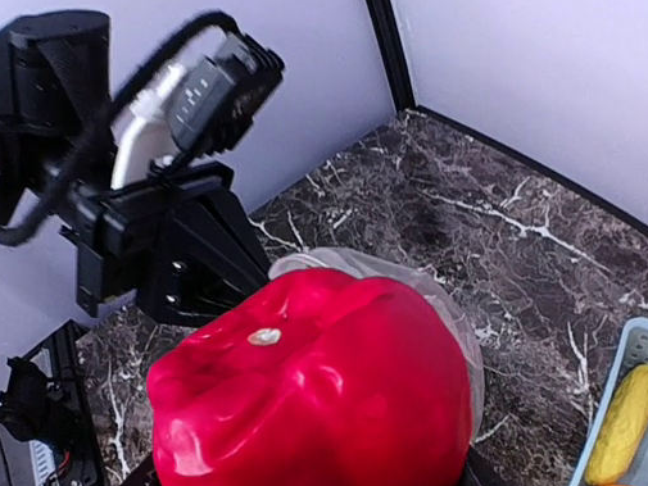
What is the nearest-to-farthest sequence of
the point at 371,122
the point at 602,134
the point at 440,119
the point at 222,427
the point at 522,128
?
the point at 222,427 → the point at 602,134 → the point at 522,128 → the point at 440,119 → the point at 371,122

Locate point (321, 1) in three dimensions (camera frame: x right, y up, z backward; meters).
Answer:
(-0.002, 0.378, -0.619)

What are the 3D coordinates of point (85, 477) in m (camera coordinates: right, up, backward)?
(-0.299, -0.297, -0.443)

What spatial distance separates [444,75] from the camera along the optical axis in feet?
2.19

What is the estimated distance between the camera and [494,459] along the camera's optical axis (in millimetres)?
354

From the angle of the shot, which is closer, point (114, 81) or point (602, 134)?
point (602, 134)

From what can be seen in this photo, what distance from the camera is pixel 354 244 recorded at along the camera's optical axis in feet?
1.92

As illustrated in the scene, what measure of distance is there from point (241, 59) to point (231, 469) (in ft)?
0.48

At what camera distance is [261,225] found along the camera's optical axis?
666 millimetres

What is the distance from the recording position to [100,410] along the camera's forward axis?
1.695 ft

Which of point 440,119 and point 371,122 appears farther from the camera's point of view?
point 371,122

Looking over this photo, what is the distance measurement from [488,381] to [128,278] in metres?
0.36

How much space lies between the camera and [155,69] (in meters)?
0.14

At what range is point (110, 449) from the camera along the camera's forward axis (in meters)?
0.47

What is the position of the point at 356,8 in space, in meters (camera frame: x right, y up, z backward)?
(0.055, 0.388, -0.656)

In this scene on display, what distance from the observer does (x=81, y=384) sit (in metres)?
0.56

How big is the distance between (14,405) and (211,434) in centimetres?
48.7

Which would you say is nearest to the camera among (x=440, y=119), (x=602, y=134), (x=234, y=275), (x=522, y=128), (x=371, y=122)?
(x=234, y=275)

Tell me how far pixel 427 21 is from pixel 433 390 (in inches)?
26.32

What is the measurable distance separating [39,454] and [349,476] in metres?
0.64

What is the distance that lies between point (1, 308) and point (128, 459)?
0.34 metres

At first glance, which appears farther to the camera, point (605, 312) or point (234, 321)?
point (605, 312)

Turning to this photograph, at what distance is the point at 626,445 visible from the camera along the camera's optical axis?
27.8 centimetres
